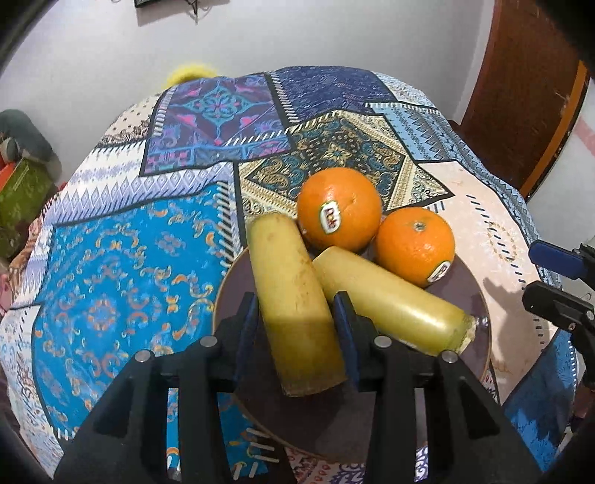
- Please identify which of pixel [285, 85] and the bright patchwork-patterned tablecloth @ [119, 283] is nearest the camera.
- The bright patchwork-patterned tablecloth @ [119, 283].
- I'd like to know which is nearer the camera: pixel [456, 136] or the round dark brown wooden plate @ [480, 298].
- The round dark brown wooden plate @ [480, 298].
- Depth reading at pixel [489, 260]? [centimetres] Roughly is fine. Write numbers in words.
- Seventeen centimetres.
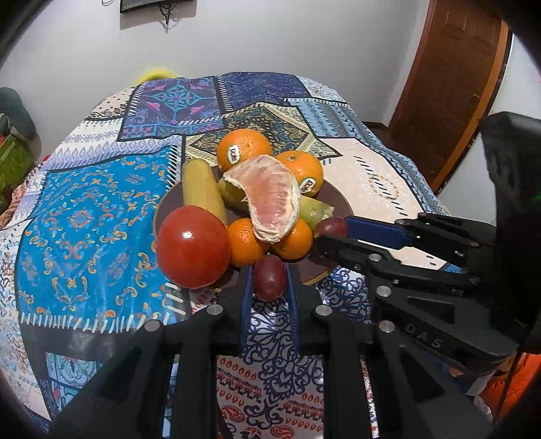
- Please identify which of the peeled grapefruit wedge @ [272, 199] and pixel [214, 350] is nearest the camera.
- Pixel [214, 350].
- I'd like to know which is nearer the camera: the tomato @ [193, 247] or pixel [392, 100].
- The tomato @ [193, 247].
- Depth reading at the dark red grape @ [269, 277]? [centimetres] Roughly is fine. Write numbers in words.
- Twelve centimetres.
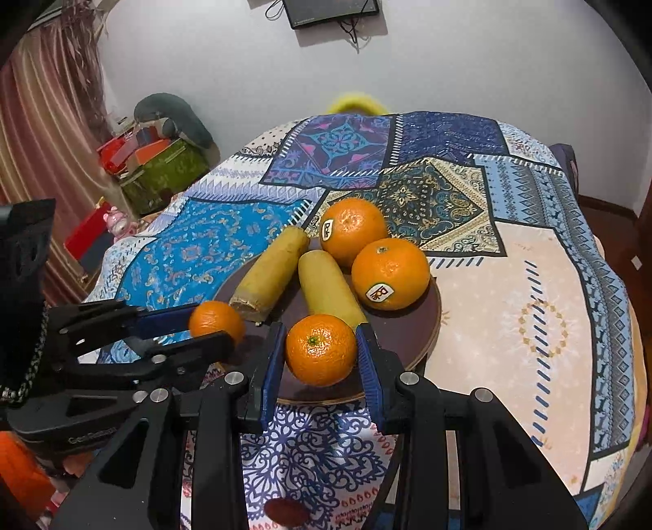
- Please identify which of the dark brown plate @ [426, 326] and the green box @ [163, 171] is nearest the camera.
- The dark brown plate.
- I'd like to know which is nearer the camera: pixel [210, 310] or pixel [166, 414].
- Pixel [166, 414].
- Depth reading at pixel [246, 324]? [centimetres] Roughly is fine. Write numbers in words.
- Twenty-one centimetres.
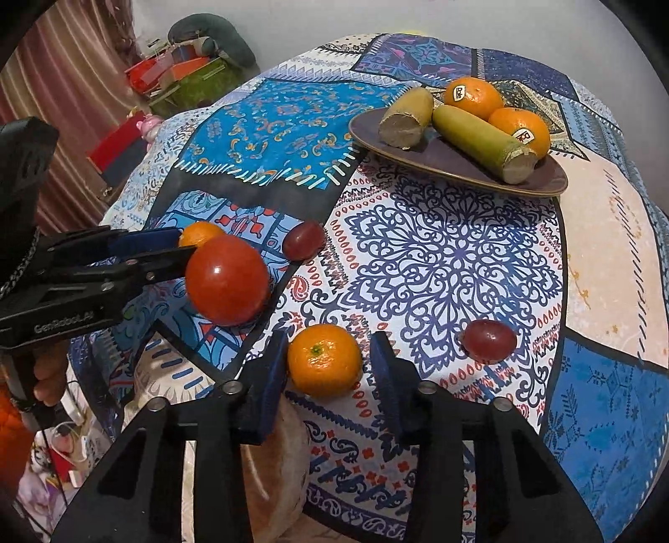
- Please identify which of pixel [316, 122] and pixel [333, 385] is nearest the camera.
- Pixel [333, 385].
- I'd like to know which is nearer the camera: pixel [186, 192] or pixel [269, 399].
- Pixel [269, 399].
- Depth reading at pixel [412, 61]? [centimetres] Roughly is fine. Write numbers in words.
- Thirty-one centimetres.
